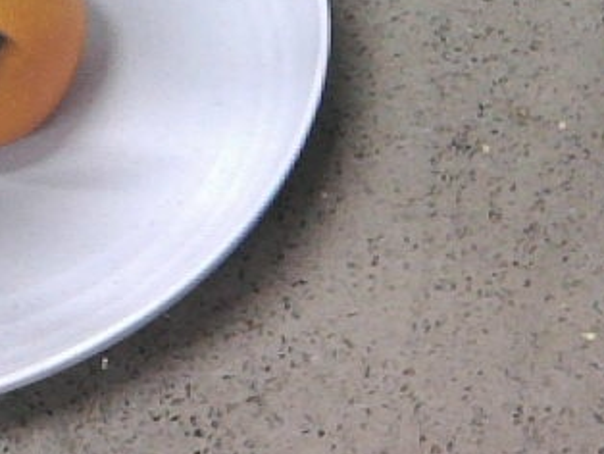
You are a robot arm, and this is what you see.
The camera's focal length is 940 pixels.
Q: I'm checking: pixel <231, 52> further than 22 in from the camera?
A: Nope.
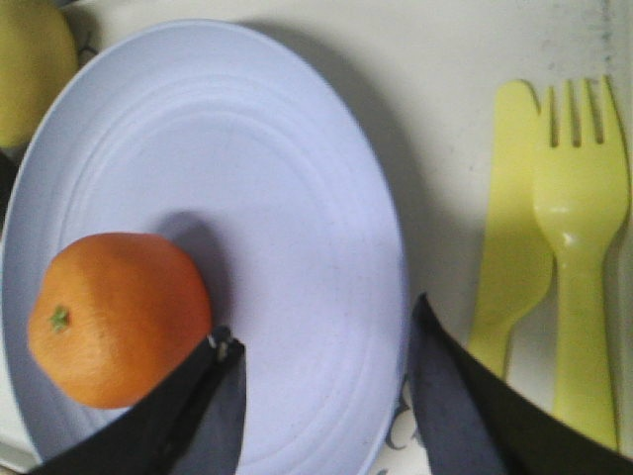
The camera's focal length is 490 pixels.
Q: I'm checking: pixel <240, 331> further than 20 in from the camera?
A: Nope.
